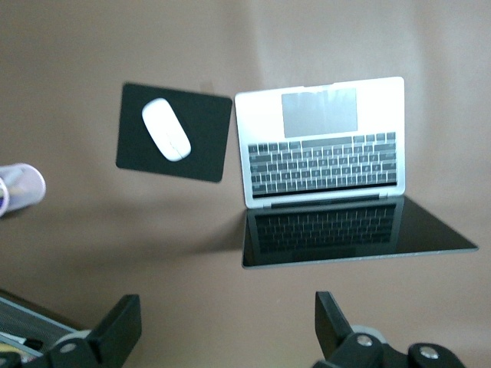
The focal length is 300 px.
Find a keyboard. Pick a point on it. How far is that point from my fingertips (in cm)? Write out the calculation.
Where the fingertips would meet: at (229, 299), depth: about 16.4 cm
Keyboard: at (350, 161), depth: about 54.8 cm
Forward = object depth - fingertip depth = 54.8 - 16.4 = 38.4 cm
Right of the fingertips: about 19.9 cm
Down from the fingertips: about -11.0 cm
Straight-line distance = sqrt(forward^2 + right^2 + down^2) = sqrt(38.4^2 + 19.9^2 + (-11.0)^2) = 44.6 cm
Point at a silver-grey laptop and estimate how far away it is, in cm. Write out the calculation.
Position in the image: (317, 143)
Edge pixels: (240, 151), (404, 135)
Span in the image = sqrt((404 - 240)^2 + (151 - 135)^2) = 165 px
Real span: about 30.0 cm
Distance from the camera = focal length * real span / span in the image = 300 * 30.0 / 165 = 54.5 cm
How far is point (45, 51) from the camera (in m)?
0.541
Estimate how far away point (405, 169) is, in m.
0.553
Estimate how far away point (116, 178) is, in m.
0.574
